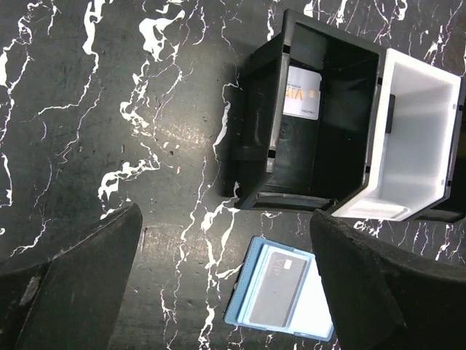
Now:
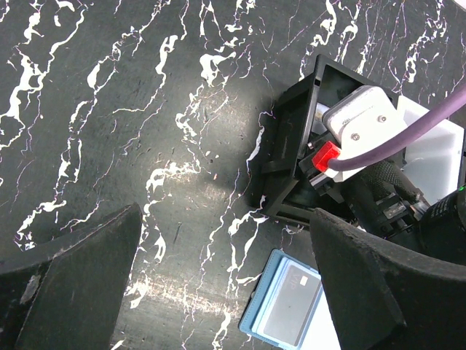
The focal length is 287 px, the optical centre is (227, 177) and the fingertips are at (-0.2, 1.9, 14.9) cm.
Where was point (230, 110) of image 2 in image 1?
[186, 88]
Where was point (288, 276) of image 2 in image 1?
[271, 263]
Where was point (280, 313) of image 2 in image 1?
[266, 300]
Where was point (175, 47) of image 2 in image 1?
[104, 15]
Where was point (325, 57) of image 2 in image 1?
[294, 13]
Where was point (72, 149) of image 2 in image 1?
out of view
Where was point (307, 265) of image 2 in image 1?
[291, 246]
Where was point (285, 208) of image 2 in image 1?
[263, 198]
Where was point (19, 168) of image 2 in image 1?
out of view
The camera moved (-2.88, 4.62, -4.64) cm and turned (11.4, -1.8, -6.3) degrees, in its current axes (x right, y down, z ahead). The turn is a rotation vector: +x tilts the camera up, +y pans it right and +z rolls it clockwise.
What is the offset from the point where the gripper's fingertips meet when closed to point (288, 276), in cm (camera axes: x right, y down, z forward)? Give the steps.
Match in image 1: (271, 263)
Lens distortion: small
Corrected for the turn = (271, 263) rotated by (-11.4, 1.8, 6.3) degrees = (271, 336)
Disparity in y = 336 - 276 = 60 px
Pixels from centre = 336 - 177 = 159 px
Depth = (focal length · move down - pixels from centre · move ahead) / disparity = (287 · 4.62 - 159 · (-4.64)) / 60 = (1325.94 - (-737.76)) / 60 = 2063.7 / 60 = 34.4 cm
Right of the camera ≈ 7.4 cm
Down from the camera ≈ 12.1 cm
Offset = (right, down, depth) - fingertips = (7.4, 12.1, 34.4) - (-0.2, 1.9, 14.9) = (7.6, 10.2, 19.5) cm
Between the fingers? no
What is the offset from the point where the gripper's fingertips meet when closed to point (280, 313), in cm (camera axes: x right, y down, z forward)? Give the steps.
Match in image 1: (266, 300)
Lens distortion: small
Corrected for the turn = (266, 300) rotated by (-11.4, 1.8, 6.3) degrees = (262, 380)
Disparity in y = 380 - 313 = 67 px
Pixels from centre = 380 - 177 = 203 px
Depth = (focal length · move down - pixels from centre · move ahead) / disparity = (287 · 4.62 - 203 · (-4.64)) / 67 = (1325.94 - (-941.92)) / 67 = 2267.86 / 67 = 33.8 cm
Right of the camera ≈ 6.3 cm
Down from the camera ≈ 16.3 cm
Offset = (right, down, depth) - fingertips = (6.3, 16.3, 33.8) - (-0.2, 1.9, 14.9) = (6.5, 14.4, 18.9) cm
Between the fingers? no
